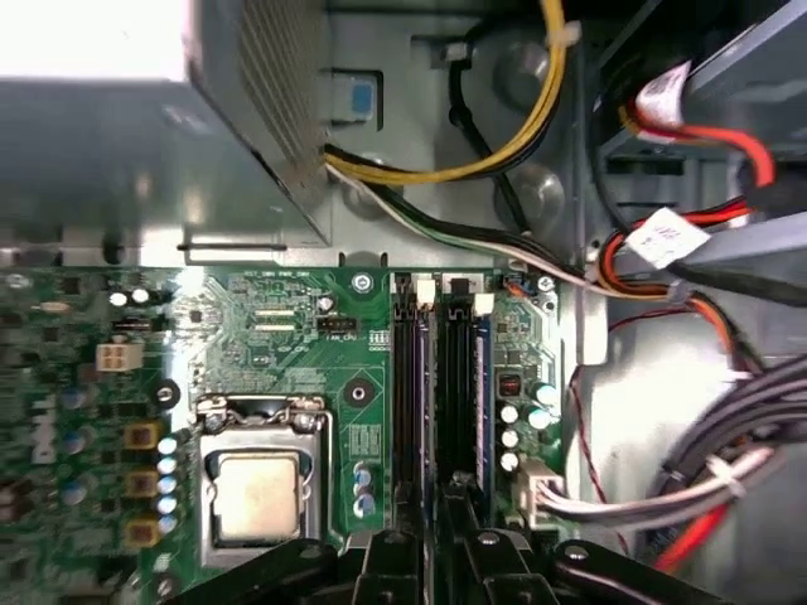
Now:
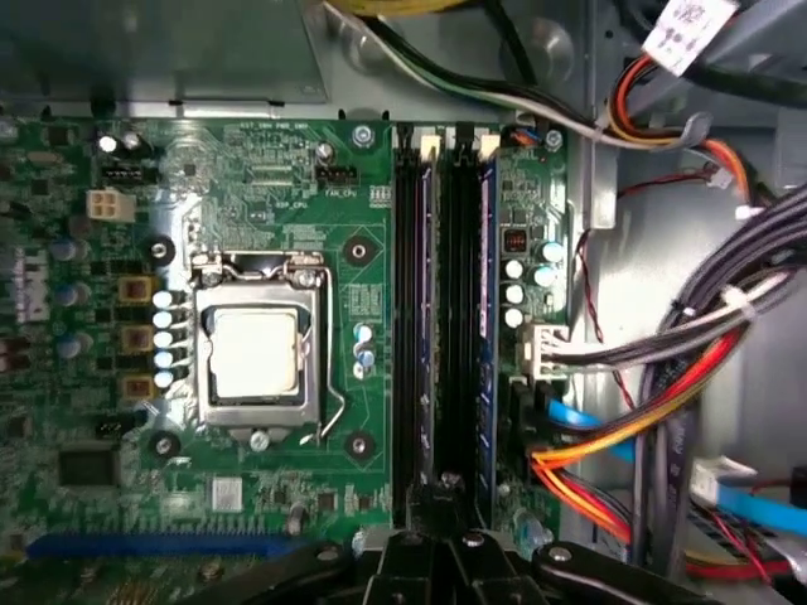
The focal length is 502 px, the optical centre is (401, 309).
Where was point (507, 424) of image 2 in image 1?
hidden
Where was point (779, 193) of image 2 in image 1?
[762, 360]
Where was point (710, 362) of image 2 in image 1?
[699, 535]
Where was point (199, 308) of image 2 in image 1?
[203, 452]
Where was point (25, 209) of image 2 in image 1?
[36, 357]
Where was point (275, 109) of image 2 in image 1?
[278, 253]
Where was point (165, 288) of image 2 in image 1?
[170, 431]
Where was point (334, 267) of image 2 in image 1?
[335, 409]
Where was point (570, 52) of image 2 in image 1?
[560, 195]
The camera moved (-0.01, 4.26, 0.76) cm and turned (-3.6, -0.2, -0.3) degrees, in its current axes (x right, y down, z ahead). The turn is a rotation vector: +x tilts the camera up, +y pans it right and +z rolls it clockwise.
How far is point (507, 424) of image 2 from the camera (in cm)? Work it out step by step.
Match in image 1: hidden, so can't triangulate
Depth ≈ 18.6 cm
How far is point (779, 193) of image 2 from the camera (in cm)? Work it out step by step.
Match in image 1: (762, 360)
Lens distortion: small
With the camera's turn undone = (762, 360) rotated by (3.6, 0.2, 0.3) degrees = (763, 330)
Parallax in y = 330 - 193 = 137 px
Pixels from centre = 330 - 309 = 21 px
Depth = (focal length · move down - pixels from centre · move ahead) / parallax = (502 · 4.26 - 21 · 0.76) / 137 = (2138.52 - 15.96) / 137 = 2122.56 / 137 = 15.5 cm
